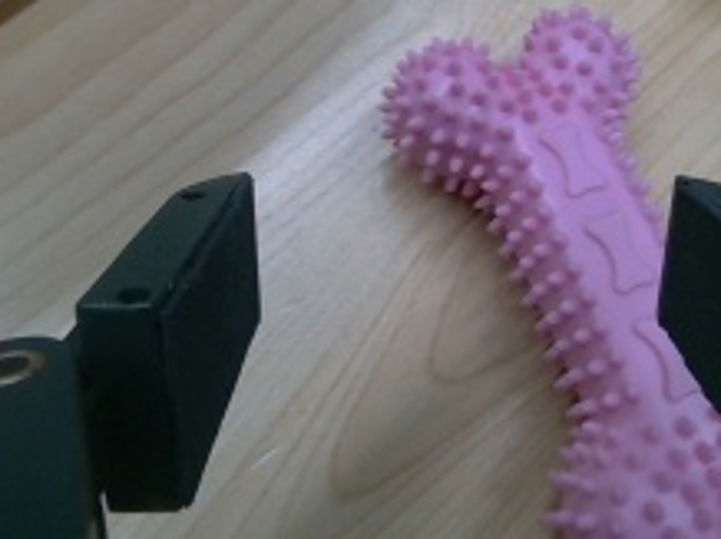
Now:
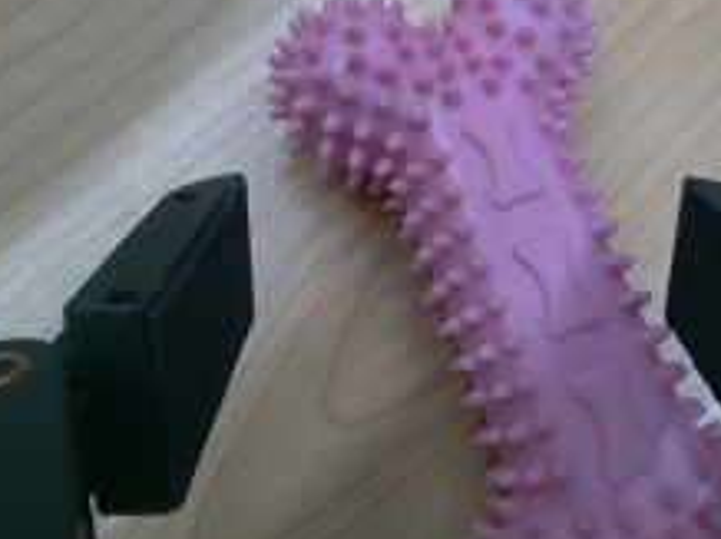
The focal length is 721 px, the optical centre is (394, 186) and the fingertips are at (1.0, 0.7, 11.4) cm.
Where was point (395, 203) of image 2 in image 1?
[485, 201]
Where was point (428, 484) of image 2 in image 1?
[519, 428]
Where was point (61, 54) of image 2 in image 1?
[207, 95]
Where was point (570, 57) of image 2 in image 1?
[620, 84]
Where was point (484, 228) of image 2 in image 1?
[561, 212]
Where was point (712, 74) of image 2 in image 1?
out of view
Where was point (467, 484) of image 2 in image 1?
[553, 425]
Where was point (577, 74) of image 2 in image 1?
[625, 97]
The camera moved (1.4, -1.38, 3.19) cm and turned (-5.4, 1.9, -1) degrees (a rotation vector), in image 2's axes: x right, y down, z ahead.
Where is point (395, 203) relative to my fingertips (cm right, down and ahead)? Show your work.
In image 1: (485, 201)
Lens distortion: small
Without the rotation = (485, 201) rotated by (5.4, -1.9, 1) degrees = (461, 134)
Shift in y = 134 - 203 = -69 px
Pixels from centre = 134 - 186 = -52 px
Depth = (focal length * move down - pixels from centre * move ahead) / shift = (721 * (-1.38) - (-52) * 3.19) / (-69) = (-994.98 - (-165.88)) / (-69) = -829.1 / (-69) = 12.0 cm
Right of the camera = (x - centre x) * depth / focal length = (395 - 394) * 12.0 / 721 = 0.0 cm
Down from the camera = (y - centre y) * depth / focal length = (203 - 186) * 12.0 / 721 = 0.3 cm
Offset = (right, down, depth) - fingertips = (0.0, 0.3, 12.0) - (1.0, 0.7, 11.4) = (-1.0, -0.4, 0.6) cm
Is that point where the fingertips would close? maybe
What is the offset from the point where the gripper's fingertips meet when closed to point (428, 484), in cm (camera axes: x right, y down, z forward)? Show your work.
In image 1: (519, 428)
Lens distortion: small
Without the rotation = (519, 428) rotated by (5.4, -1.9, 1) degrees = (488, 355)
Shift in y = 355 - 484 = -129 px
Pixels from centre = 355 - 186 = 169 px
Depth = (focal length * move down - pixels from centre * move ahead) / shift = (721 * (-1.38) - 169 * 3.19) / (-129) = (-994.98 - 539.11) / (-129) = -1534.09 / (-129) = 11.9 cm
Right of the camera = (x - centre x) * depth / focal length = (428 - 394) * 11.9 / 721 = 0.6 cm
Down from the camera = (y - centre y) * depth / focal length = (484 - 186) * 11.9 / 721 = 4.9 cm
Offset = (right, down, depth) - fingertips = (0.6, 4.9, 11.9) - (1.0, 0.7, 11.4) = (-0.4, 4.2, 0.5) cm
Is that point where the fingertips would close? no
